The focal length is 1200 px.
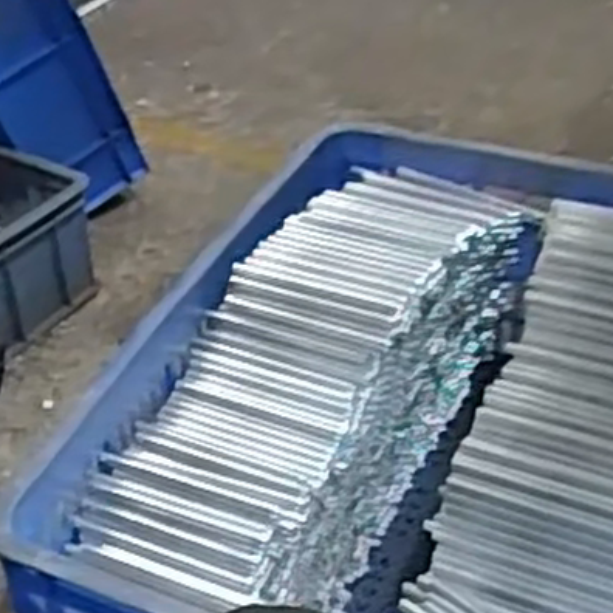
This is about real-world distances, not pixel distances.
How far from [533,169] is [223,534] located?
48.8cm

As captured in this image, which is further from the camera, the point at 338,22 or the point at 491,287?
the point at 338,22

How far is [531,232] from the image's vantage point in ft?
3.745

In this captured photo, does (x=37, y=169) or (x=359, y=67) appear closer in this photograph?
(x=37, y=169)

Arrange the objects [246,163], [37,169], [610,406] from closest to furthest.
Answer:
[610,406]
[37,169]
[246,163]

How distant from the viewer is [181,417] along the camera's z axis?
92.6cm

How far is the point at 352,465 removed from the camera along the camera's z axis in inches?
36.86

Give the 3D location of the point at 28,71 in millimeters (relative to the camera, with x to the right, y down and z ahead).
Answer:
(-300, -254, 1289)

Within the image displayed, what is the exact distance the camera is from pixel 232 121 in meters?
1.616

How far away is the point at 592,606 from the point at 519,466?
0.117 meters

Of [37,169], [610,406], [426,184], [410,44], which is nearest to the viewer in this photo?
[610,406]

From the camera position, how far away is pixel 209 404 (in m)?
0.933

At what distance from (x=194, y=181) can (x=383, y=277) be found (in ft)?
1.831

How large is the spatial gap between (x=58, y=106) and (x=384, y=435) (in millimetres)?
579

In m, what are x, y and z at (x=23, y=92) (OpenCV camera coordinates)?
(-0.311, -0.236, 1.311)

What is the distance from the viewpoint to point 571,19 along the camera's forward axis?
1869mm

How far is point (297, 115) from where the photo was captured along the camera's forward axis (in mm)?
1595

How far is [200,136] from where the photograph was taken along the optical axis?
1598 mm

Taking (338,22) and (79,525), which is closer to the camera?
(79,525)

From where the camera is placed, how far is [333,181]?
3.710 feet

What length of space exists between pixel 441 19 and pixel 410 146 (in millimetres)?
720

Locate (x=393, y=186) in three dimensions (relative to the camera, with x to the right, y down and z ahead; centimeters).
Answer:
(8.0, -11.0, 112.0)

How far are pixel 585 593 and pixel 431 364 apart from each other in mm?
285
